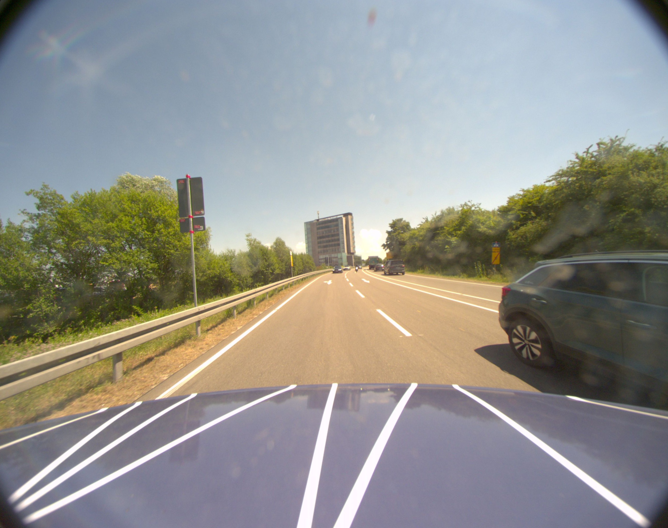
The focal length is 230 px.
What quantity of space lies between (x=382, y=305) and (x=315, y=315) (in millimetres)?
2894

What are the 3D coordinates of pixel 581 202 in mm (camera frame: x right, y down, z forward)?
(14604, -3817, 13922)

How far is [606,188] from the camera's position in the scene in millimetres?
11490

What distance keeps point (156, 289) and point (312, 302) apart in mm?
15428

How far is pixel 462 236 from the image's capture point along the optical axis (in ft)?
76.9

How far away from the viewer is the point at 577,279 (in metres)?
3.62

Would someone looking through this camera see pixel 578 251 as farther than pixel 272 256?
No

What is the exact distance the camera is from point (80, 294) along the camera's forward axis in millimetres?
13038

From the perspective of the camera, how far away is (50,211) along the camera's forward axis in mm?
12064

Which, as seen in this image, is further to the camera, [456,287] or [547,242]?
[547,242]

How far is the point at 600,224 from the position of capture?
39.5ft

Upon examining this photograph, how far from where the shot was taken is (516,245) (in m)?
16.8

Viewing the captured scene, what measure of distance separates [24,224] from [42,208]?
104cm

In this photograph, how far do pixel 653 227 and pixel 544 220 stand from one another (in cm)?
594

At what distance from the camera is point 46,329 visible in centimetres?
1140

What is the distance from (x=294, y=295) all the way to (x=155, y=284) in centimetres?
1230

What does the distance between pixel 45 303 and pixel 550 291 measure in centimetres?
1862

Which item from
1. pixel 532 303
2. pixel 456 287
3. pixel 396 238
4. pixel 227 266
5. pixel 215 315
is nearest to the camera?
pixel 532 303

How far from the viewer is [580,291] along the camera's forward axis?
3.61 meters

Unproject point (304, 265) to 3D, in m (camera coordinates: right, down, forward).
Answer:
(-8.83, -0.44, 66.84)

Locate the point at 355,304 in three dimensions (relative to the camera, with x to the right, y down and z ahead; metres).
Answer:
(0.85, 1.57, 9.80)

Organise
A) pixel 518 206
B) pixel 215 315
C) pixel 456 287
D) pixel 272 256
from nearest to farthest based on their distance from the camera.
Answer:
pixel 456 287, pixel 215 315, pixel 518 206, pixel 272 256

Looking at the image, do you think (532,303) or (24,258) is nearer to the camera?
(532,303)
